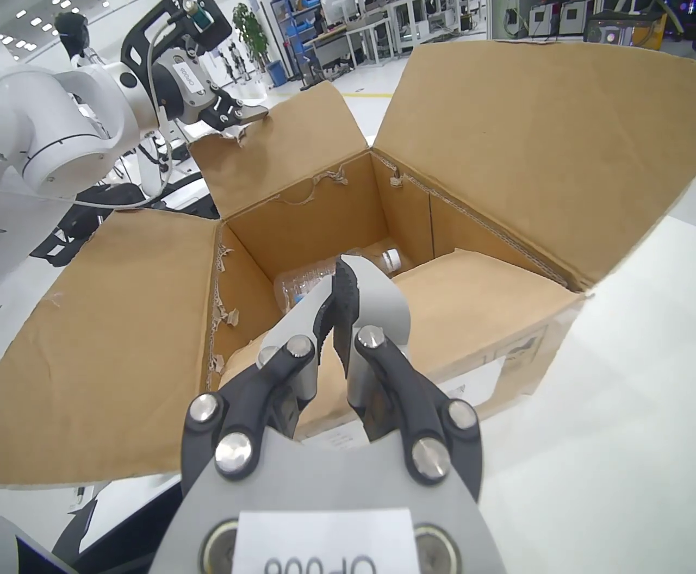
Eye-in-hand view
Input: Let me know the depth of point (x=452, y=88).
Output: 24.6 cm
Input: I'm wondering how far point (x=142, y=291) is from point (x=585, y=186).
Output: 33.7 cm
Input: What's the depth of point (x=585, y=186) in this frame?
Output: 15.0 cm
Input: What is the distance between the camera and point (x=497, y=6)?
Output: 243.2 cm
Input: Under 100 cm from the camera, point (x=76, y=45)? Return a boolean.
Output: false
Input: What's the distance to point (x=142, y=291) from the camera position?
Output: 22.2 cm
